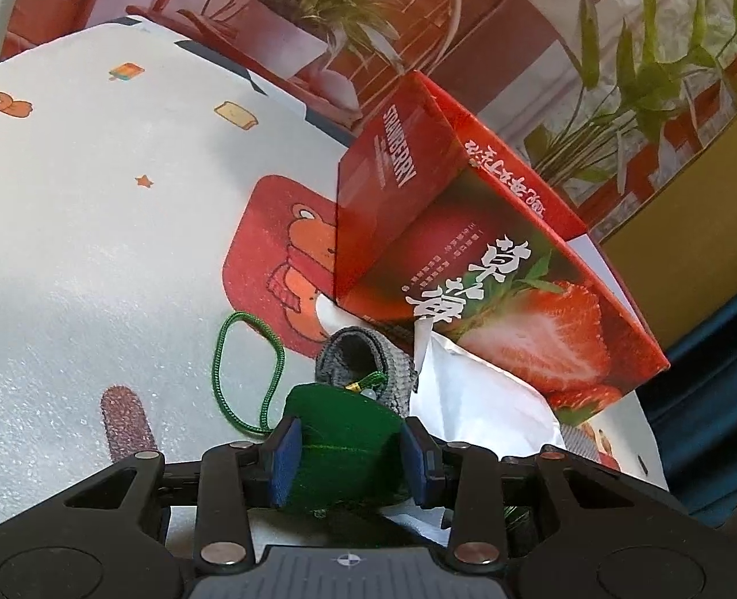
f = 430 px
Input: I need to know if the surface at x=312, y=488 is closer than 0.07m to the camera. (yes/no)
Output: No.
Input: What's the distance to the printed white tablecloth at x=42, y=282 from the camera position? Tell me briefly.
Output: The printed white tablecloth at x=42, y=282 sits about 0.155m away.
Input: i need the depth for the green plush pouch at x=341, y=414
Tell me briefly.
Output: Estimated at 0.149m.
Input: Which is at a greater distance from the camera, the surface at x=242, y=16 or the surface at x=9, y=224? Tell me briefly.
Output: The surface at x=242, y=16 is the more distant one.
Input: what is distance between the green plush pouch at x=341, y=414 and the printed white tablecloth at x=42, y=282
Tell me briefly.
Output: approx 0.148m
Input: depth from camera for the surface at x=363, y=222
Tell me briefly.
Output: Roughly 0.304m.
Input: Which is more close to camera, the surface at x=221, y=487 or the surface at x=527, y=18? Tell me briefly.
Output: It's the surface at x=221, y=487.
